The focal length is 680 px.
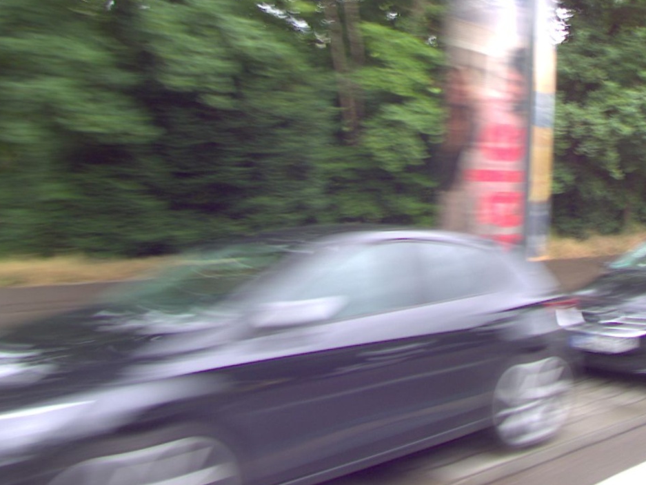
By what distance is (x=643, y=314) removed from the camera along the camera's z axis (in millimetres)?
5799

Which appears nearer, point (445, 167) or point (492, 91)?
point (492, 91)

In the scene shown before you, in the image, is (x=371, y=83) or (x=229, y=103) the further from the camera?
(x=371, y=83)

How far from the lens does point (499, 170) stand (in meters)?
8.48

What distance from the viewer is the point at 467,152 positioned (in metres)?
8.63

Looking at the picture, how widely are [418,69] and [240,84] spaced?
432cm

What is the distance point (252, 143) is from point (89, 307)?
746 cm

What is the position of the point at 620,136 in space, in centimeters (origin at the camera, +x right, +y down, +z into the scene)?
(758, -258, 1663)

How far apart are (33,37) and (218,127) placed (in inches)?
128

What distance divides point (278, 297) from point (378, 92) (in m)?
10.9

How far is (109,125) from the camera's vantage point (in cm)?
1030

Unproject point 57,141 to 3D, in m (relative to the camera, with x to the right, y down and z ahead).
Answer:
(-4.06, -1.51, 11.01)

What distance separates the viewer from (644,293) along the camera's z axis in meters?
5.97

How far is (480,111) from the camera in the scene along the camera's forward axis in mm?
8487

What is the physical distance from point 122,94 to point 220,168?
1951 mm

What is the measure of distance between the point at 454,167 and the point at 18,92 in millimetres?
5988

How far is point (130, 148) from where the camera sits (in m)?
10.7

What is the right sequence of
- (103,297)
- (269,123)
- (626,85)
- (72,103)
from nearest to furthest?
(103,297)
(72,103)
(269,123)
(626,85)

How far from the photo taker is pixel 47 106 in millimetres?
9657

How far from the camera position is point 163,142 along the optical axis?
37.5ft

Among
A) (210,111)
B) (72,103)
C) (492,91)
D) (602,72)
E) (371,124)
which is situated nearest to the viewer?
(492,91)

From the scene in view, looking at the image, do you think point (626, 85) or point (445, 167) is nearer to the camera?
point (445, 167)

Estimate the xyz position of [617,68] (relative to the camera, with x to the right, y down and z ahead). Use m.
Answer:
(7.46, -4.23, 16.49)
